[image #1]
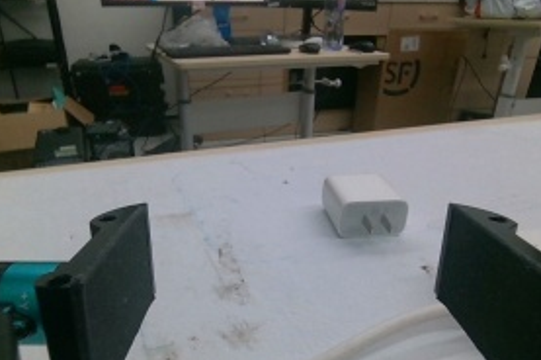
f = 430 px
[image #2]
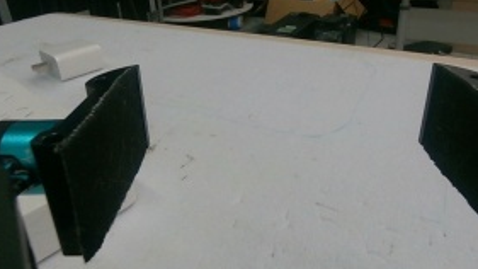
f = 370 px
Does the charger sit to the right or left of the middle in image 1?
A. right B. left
A
